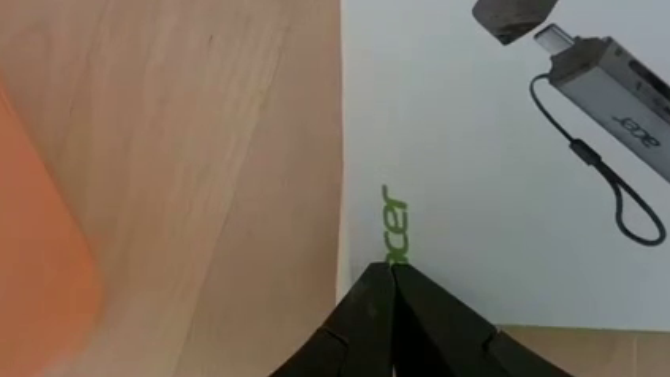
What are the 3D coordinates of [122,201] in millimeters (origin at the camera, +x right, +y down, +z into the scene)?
(-50, 3, 120)

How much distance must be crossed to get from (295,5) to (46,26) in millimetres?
61

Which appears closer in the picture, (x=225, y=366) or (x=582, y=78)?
(x=582, y=78)

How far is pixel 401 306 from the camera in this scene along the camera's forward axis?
0.084 meters

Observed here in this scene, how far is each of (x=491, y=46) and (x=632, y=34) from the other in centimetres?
2.5

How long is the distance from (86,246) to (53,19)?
0.182 feet

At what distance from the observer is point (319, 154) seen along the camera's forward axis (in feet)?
0.383

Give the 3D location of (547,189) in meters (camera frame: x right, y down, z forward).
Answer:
(0.039, 0.000, 0.095)

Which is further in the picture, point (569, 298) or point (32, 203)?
point (32, 203)

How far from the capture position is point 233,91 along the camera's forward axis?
0.119 meters

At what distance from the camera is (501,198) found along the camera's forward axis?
96 mm

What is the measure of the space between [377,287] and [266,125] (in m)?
0.048

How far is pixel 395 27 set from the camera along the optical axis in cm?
10.2

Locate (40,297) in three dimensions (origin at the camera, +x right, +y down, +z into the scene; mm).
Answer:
(-70, 26, 120)

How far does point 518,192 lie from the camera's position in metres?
0.095

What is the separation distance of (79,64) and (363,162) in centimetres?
7.4

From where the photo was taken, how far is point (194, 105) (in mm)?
119

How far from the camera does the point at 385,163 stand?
10.0 centimetres

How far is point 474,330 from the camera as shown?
0.073m

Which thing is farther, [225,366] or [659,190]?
[225,366]

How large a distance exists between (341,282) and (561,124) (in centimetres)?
5.4
